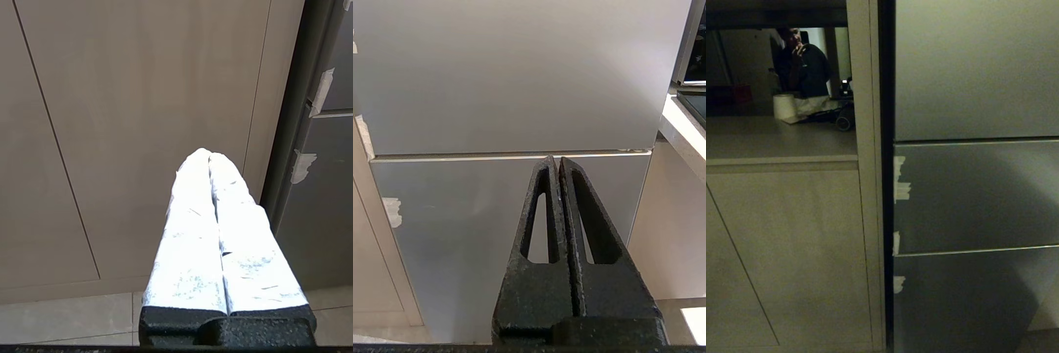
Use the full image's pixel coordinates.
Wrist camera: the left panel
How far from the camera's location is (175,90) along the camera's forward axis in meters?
0.702

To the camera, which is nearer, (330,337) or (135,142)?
(135,142)

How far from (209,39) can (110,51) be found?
19.7 cm

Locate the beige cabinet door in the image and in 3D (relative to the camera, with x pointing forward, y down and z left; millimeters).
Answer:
(141, 123), at (747, -124, 82)

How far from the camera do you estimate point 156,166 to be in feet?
2.754

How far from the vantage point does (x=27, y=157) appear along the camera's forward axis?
0.777 metres

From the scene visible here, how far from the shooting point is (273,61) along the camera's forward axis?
0.682 meters

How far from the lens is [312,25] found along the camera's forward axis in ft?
2.124

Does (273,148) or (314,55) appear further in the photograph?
(273,148)

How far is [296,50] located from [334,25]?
13.2 centimetres

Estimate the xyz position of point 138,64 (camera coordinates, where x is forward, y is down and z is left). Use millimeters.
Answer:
(655, -229, 78)

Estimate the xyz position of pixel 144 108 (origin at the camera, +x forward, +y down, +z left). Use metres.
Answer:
(0.723, -0.153, 0.073)

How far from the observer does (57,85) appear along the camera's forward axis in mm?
666

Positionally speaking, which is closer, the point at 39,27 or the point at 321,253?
the point at 39,27

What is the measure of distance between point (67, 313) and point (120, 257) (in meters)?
0.331

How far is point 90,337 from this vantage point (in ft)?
3.639

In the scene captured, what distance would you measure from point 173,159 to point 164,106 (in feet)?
0.504

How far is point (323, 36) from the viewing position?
0.616 metres
